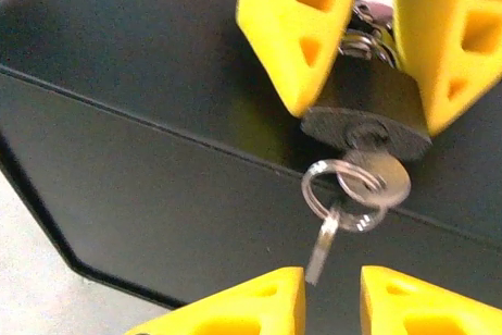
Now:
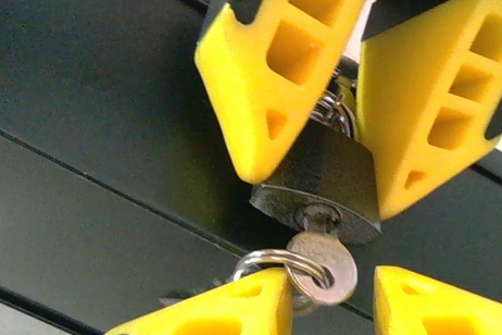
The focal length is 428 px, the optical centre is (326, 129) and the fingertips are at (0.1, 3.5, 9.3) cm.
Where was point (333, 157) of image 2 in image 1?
[375, 81]
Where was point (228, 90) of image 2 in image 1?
[263, 29]
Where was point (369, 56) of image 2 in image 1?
out of view
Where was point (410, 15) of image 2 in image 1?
out of view
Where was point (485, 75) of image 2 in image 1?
out of view
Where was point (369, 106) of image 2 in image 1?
[406, 37]
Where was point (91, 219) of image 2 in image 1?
[172, 180]
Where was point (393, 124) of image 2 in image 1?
[428, 43]
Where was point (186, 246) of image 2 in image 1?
[253, 186]
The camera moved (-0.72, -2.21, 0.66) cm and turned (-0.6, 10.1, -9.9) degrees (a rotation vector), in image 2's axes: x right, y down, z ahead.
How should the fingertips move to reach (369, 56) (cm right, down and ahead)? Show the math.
Same point in image 1: out of view, so can't triangulate
Estimated depth ≈ 14.0 cm
Right of the camera = (x - centre x) * depth / focal length = (369 - 326) * 14.0 / 428 = 1.4 cm
Down from the camera = (y - centre y) * depth / focal length = (56 - 129) * 14.0 / 428 = -2.4 cm
From the fingertips = (right, down, depth) - fingertips = (1.4, -2.4, 14.0) - (0.1, 3.5, 9.3) = (1.3, -5.9, 4.7) cm
Between the fingers? no
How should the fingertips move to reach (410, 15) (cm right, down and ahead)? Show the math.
Same point in image 1: out of view, so can't triangulate
Estimated depth ≈ 12.5 cm
Right of the camera = (x - centre x) * depth / focal length = (410 - 326) * 12.5 / 428 = 2.5 cm
Down from the camera = (y - centre y) * depth / focal length = (15 - 129) * 12.5 / 428 = -3.3 cm
From the fingertips = (right, down, depth) - fingertips = (2.5, -3.3, 12.5) - (0.1, 3.5, 9.3) = (2.4, -6.8, 3.2) cm
Between the fingers? no
